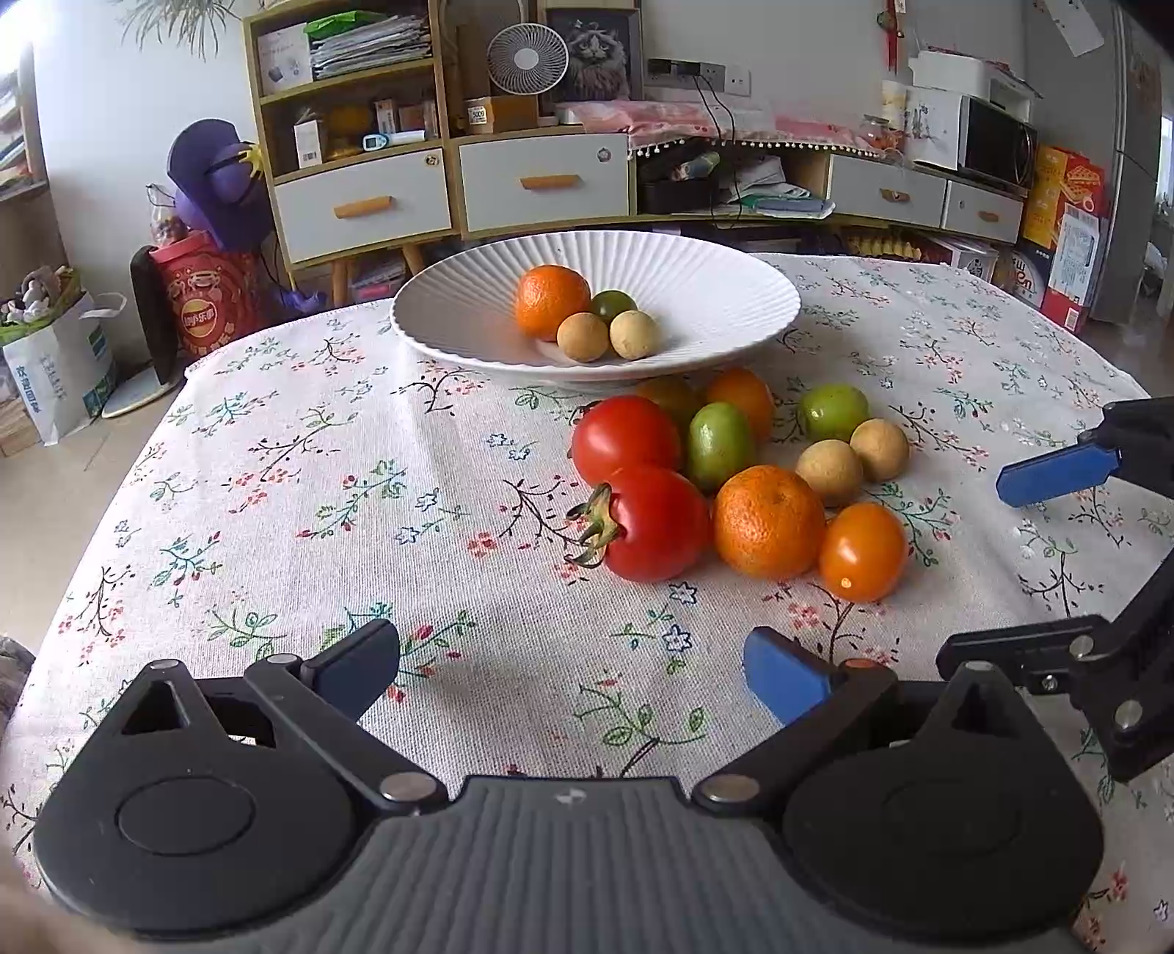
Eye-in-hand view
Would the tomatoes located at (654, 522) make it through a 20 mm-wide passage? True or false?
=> False.
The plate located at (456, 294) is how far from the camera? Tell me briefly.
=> It's roughly 283 mm from the lens.
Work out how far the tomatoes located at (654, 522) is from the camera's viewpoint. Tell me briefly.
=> Estimated at 153 mm.
